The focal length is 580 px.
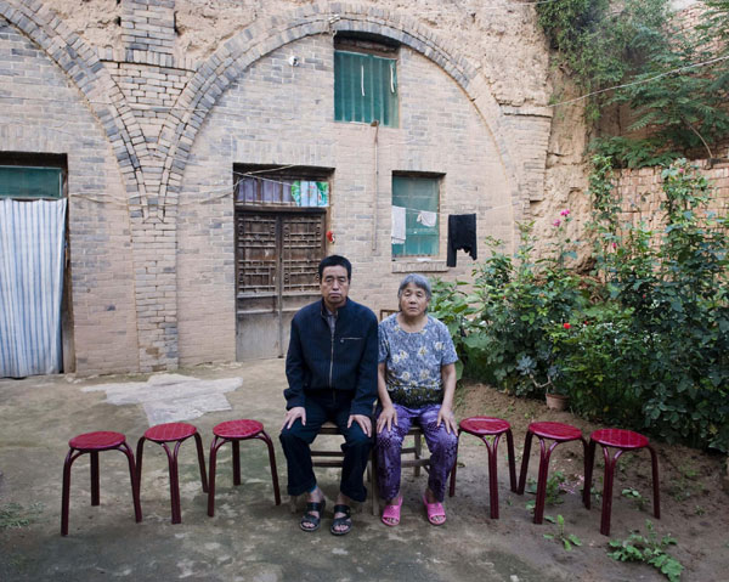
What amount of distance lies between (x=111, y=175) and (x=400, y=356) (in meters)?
5.29

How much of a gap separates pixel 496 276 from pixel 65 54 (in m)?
5.73

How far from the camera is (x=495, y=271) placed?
579 cm

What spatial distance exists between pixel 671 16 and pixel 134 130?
912cm

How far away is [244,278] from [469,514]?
5509 mm

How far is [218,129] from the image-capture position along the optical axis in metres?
7.82

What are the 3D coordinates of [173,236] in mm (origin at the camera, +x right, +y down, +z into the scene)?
(-2515, -719, 7590)

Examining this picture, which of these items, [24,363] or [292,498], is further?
[24,363]

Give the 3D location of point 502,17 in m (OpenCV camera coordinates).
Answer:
(2.33, -4.62, 9.77)

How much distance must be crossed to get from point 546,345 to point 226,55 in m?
5.70

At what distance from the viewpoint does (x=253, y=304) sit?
850 centimetres

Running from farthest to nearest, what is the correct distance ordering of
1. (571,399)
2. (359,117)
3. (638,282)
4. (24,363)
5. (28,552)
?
(359,117) > (24,363) > (571,399) > (638,282) > (28,552)

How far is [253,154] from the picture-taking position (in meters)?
8.02

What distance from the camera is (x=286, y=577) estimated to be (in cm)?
292

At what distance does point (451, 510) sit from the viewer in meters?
3.74

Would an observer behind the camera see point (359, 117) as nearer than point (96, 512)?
No

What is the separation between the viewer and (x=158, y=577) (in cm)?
291

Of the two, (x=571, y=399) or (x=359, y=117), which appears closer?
(x=571, y=399)

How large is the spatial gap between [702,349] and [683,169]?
1284 millimetres

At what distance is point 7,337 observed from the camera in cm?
714

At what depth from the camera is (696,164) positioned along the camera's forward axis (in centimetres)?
894

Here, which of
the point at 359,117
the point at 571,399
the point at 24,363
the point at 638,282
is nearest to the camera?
the point at 638,282

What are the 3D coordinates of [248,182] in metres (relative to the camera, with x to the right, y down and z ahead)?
(-1.65, -1.54, 8.21)
